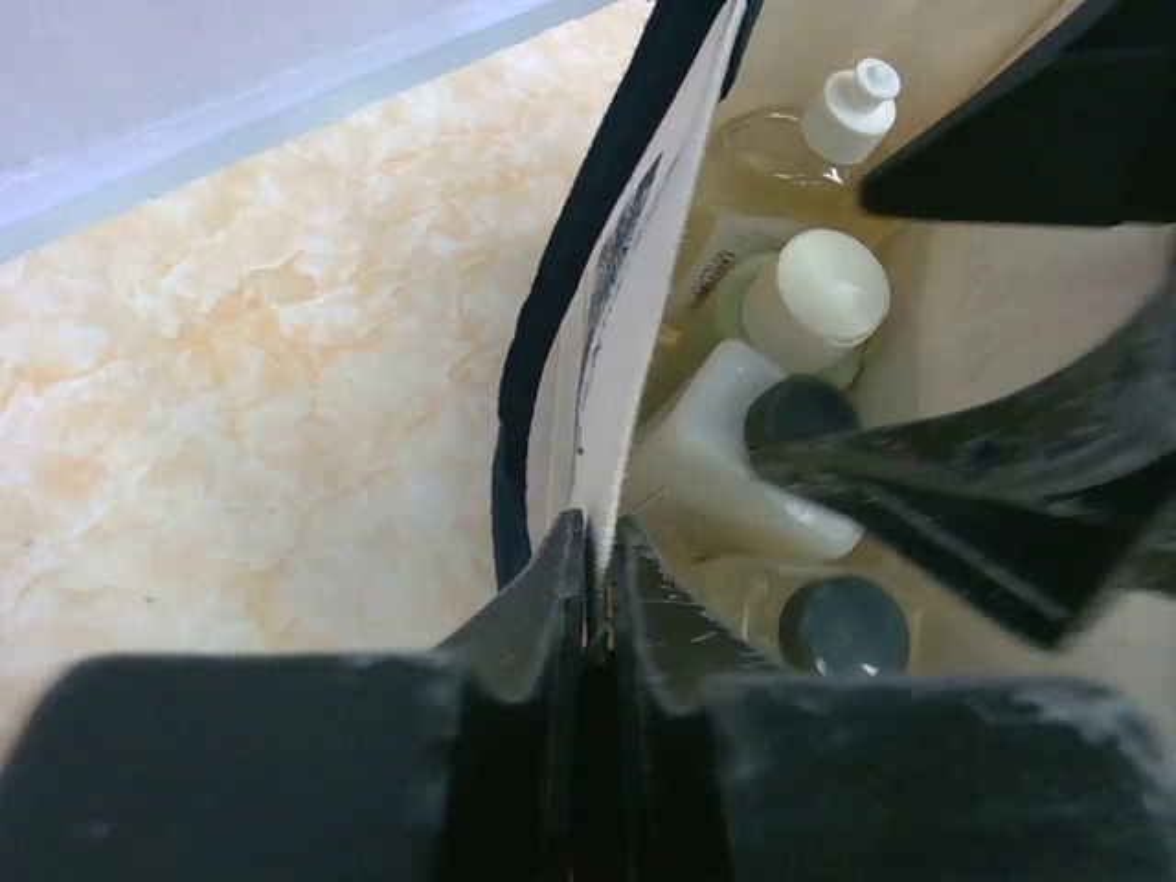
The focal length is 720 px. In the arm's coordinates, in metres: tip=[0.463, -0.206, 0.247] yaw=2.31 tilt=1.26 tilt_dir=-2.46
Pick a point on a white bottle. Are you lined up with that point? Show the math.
White bottle: at (695, 495)
Going straight down, the gripper lands at: (601, 534)
Error right in the picture ~ 0.044 m
Error up in the picture ~ 0.035 m
Picture right, in the arm's axes = (cos(yaw), sin(yaw)) = (cos(2.31), sin(2.31)) = (-0.674, 0.739)
Picture up, in the arm's axes = (-sin(yaw), cos(yaw)) = (-0.739, -0.674)
Move = error right * picture right + error up * picture up = 0.044 * (-0.674, 0.739) + 0.035 * (-0.739, -0.674) = (-0.056, 0.009) m
Target = tip + move = (0.463, -0.206) + (-0.056, 0.009) = (0.407, -0.197) m
Distance to move = sqrt((-0.056)**2 + 0.009**2) = 0.057 m
Lined up (within 0.02 m)? 0.057 >= 0.02, so no
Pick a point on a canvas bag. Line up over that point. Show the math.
Canvas bag: at (1018, 304)
Going straight down, the gripper lands at: (601, 534)
Error right in the picture ~ 0.136 m
Error up in the picture ~ 0.086 m
Picture right, in the arm's axes = (cos(yaw), sin(yaw)) = (cos(2.31), sin(2.31)) = (-0.674, 0.739)
Picture up, in the arm's axes = (-sin(yaw), cos(yaw)) = (-0.739, -0.674)
Move = error right * picture right + error up * picture up = 0.136 * (-0.674, 0.739) + 0.086 * (-0.739, -0.674) = (-0.155, 0.043) m
Target = tip + move = (0.463, -0.206) + (-0.155, 0.043) = (0.308, -0.163) m
Distance to move = sqrt((-0.155)**2 + 0.043**2) = 0.161 m
Lined up to begin with (within 0.02 m)? 0.161 >= 0.02, so no
